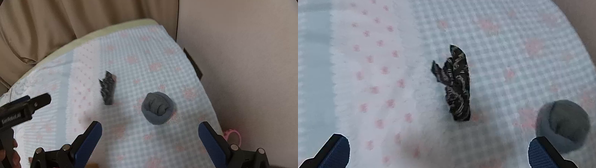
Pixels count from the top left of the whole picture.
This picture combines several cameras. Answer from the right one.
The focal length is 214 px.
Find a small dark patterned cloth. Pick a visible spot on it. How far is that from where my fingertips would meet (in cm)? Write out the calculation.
Where the fingertips would meet: at (439, 132), depth: about 13.1 cm
Small dark patterned cloth: at (454, 84), depth: about 35.9 cm
Forward = object depth - fingertip depth = 35.9 - 13.1 = 22.8 cm
Right of the fingertips: about 2.6 cm
Down from the fingertips: about -2.2 cm
Total distance = sqrt(forward^2 + right^2 + down^2) = sqrt(22.8^2 + 2.6^2 + (-2.2)^2) = 23.1 cm
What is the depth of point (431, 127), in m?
0.346
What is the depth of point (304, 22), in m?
0.422
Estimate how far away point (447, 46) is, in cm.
42.0
